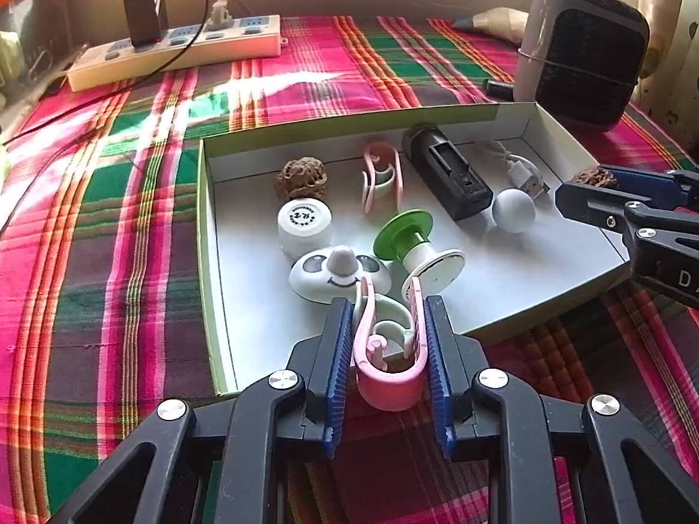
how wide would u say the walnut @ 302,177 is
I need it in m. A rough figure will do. approximately 0.03 meters
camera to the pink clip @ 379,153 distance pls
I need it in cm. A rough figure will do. approximately 23 centimeters
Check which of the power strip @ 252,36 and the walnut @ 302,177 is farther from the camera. the power strip
